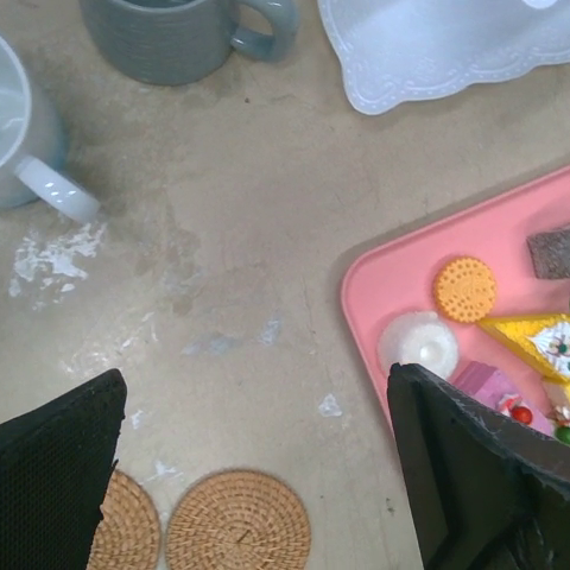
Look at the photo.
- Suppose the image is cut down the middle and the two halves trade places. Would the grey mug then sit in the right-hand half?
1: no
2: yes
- 2: yes
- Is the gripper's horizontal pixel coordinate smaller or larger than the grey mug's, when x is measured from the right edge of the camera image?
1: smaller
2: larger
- 1: smaller
